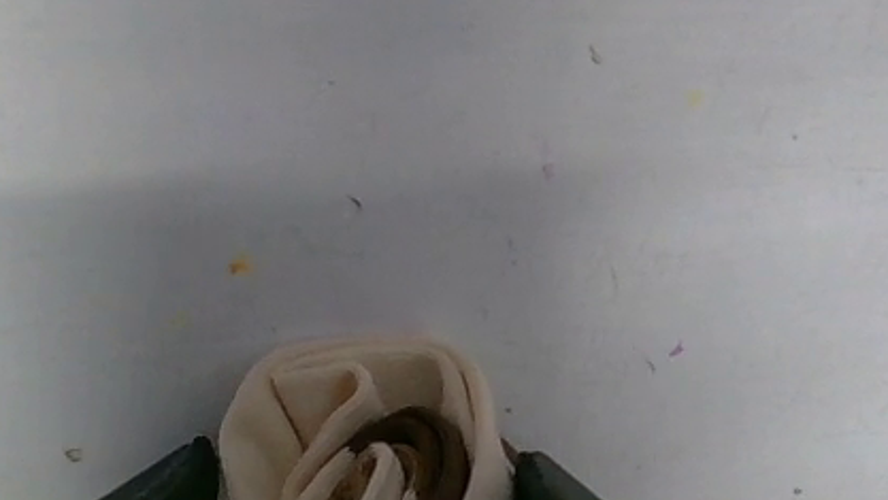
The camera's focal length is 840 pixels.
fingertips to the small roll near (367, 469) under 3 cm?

yes

